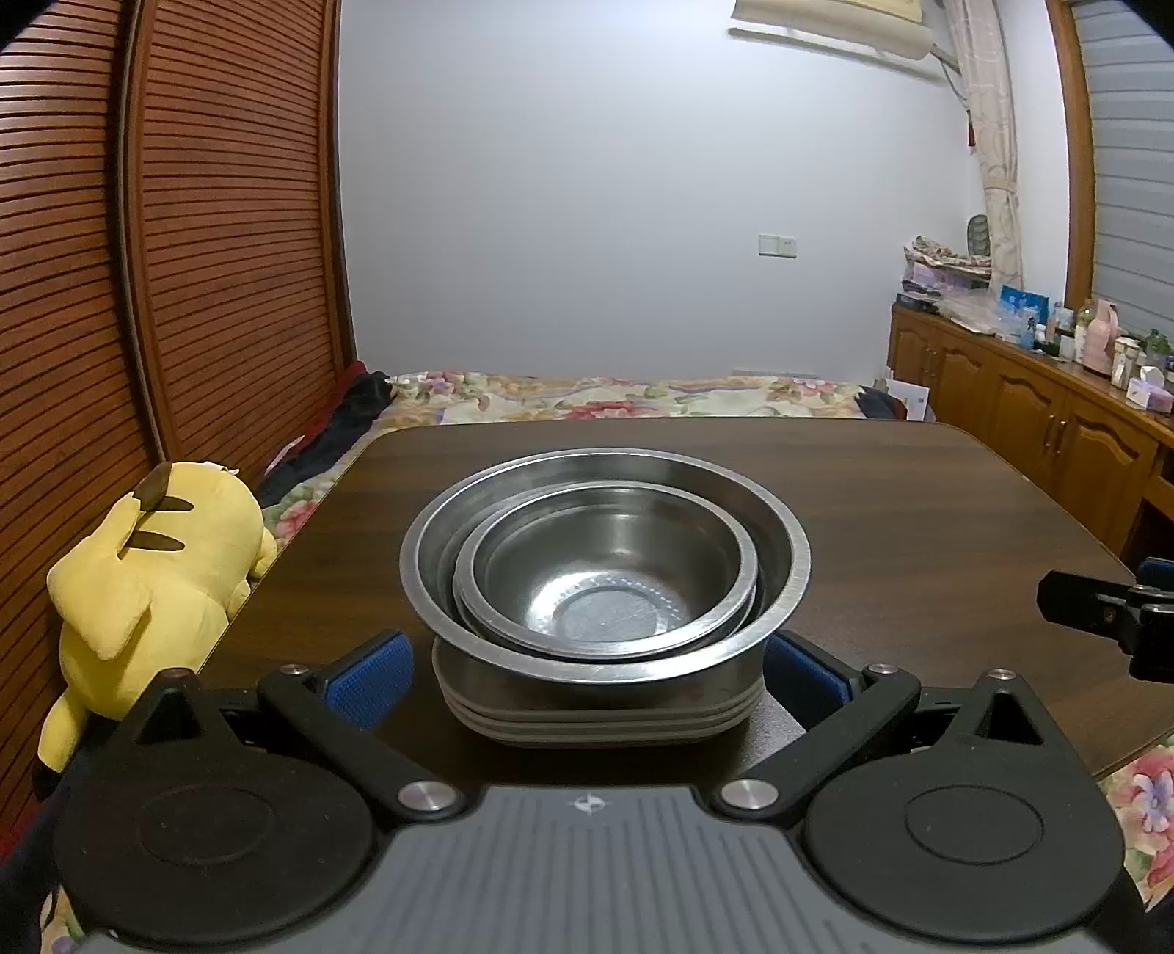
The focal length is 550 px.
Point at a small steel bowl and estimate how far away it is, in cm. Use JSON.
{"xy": [593, 568], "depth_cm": 28.0}
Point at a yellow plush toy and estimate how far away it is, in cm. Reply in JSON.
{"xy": [148, 594], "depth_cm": 46.3}
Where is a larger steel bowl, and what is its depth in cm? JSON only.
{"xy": [434, 538], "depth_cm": 24.0}
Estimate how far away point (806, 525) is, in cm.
37.6
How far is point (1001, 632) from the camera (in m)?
0.258
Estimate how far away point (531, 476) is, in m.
0.290
